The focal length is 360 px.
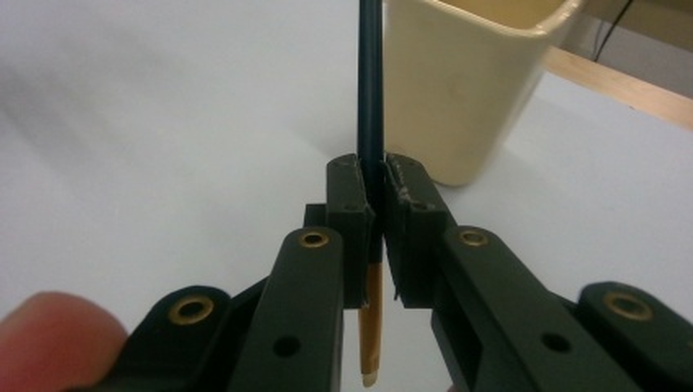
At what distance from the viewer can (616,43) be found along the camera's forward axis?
4.188 feet

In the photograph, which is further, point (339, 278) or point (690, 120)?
point (690, 120)

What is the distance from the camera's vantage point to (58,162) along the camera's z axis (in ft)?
0.787

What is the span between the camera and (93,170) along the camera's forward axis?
0.236m

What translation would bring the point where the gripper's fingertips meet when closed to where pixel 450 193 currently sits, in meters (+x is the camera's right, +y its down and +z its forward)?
(0.061, -0.011, 0.125)

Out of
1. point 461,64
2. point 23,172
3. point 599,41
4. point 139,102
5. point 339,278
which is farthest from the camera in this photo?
point 599,41

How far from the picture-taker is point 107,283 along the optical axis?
0.188m

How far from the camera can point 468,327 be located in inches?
2.81

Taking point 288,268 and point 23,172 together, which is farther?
point 23,172

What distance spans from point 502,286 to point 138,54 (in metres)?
0.375

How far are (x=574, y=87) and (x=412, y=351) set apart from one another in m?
0.296

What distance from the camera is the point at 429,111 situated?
203 millimetres

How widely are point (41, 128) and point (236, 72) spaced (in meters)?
0.151

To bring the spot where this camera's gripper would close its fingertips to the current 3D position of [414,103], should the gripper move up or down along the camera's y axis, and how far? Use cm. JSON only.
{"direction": "up", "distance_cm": 6.3}

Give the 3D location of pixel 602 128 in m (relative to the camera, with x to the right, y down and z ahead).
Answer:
(0.213, -0.057, 0.291)

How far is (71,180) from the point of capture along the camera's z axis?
23.0 cm

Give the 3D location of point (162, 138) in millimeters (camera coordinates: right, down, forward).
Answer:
(-134, -43, 259)

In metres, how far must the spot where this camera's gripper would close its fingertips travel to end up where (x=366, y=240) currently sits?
0.029

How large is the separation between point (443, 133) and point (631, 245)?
138mm

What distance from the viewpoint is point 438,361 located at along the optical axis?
170mm

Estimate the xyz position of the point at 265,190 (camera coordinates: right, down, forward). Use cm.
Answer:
(-5.2, -0.4, 23.2)

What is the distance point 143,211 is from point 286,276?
19.0 centimetres

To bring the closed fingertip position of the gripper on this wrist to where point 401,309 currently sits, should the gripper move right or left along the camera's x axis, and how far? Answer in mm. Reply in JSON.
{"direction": "right", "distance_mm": 20}

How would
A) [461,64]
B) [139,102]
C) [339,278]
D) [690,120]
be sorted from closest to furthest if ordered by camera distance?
[339,278] < [461,64] < [139,102] < [690,120]

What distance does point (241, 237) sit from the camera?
0.685ft

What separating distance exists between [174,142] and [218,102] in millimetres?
54

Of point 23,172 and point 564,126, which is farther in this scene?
point 564,126
